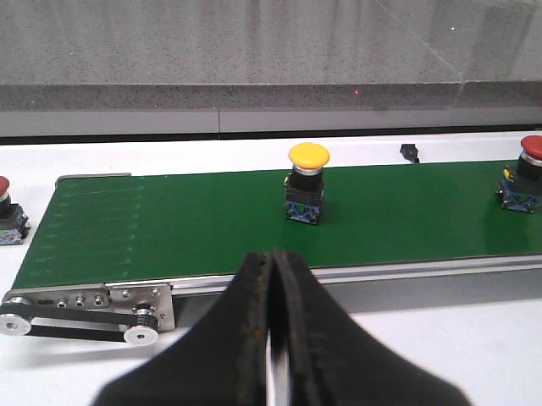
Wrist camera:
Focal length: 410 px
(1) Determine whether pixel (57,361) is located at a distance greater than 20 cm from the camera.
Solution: Yes
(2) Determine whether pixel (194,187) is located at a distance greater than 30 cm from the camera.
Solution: Yes
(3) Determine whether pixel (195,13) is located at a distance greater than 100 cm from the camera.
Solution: No
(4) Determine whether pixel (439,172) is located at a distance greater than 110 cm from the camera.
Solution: No
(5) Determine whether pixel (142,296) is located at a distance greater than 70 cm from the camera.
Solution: No
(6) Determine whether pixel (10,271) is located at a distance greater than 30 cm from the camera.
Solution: Yes
